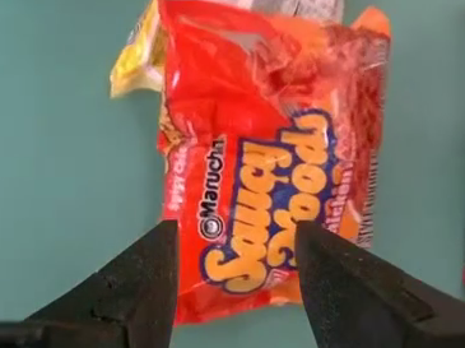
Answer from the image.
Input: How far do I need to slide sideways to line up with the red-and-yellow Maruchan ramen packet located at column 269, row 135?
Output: Right 19 millimetres
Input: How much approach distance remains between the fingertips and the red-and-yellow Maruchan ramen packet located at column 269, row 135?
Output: 74 millimetres
